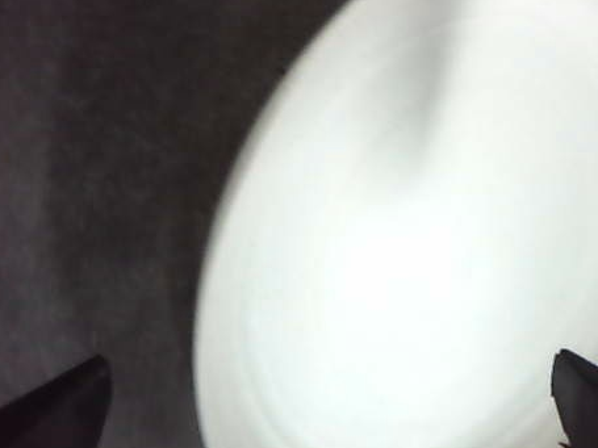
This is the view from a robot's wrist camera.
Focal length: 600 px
How far forward until the jaws are level with the white plate @ (x=477, y=185), in millimetres? Answer in a sentence. -> Ignoring sideways offset, the white plate @ (x=477, y=185) is ahead of the fingertips along the approach axis by 85 millimetres.
Should you shift left or right to be lined up with the white plate @ (x=477, y=185)? Answer in a sentence. -> Relative to my fingers, the white plate @ (x=477, y=185) is on my right.
In the end effector frame, what up/down move lines me up with the white plate @ (x=477, y=185), in millimetres? Answer in a sentence. -> Looking through the wrist camera, the vertical separation between the gripper's forward line and the white plate @ (x=477, y=185) is 14 millimetres up.
